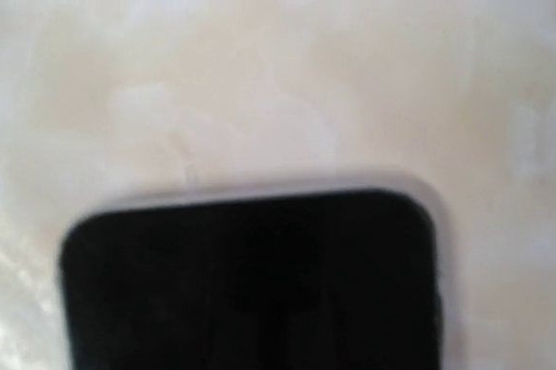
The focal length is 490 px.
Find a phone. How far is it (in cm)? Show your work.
Position in the image: (256, 326)
Endpoints: (67, 329), (439, 323)
Apparent size = √((439 − 67)² + (329 − 323)²) = 372 px
True size ≈ 7.0 cm
Depth = focal length × true size ÷ apparent size = 490 × 7.0 ÷ 372 = 9.2 cm
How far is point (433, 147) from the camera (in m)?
0.090
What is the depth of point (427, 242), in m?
0.087
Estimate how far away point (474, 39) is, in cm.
8.9
